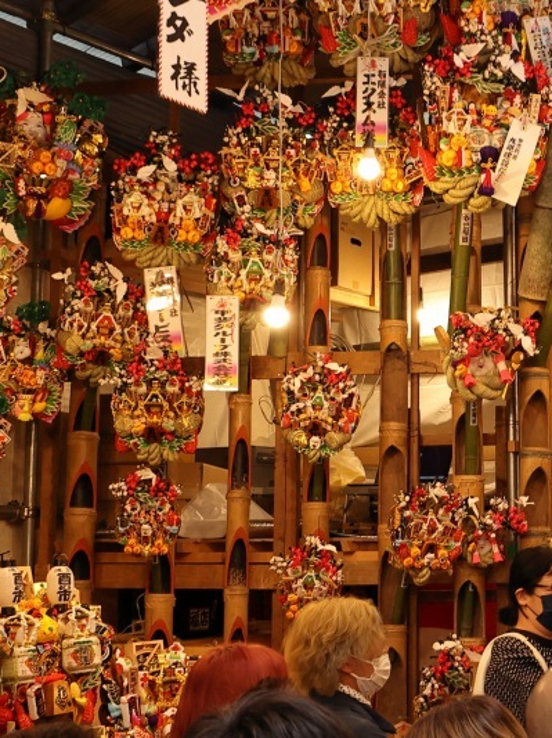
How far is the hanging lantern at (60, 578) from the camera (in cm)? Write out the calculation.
Edges: (59, 555), (63, 606)
True size ≈ 23.1 cm
Size in pixels = √((63 − 59)² + (606 − 555)²) = 51 px
Focal length ≈ 1280 px
Distance = focal length × true size / size in pixels = 1280 × 23.1 / 51 = 579.8 cm
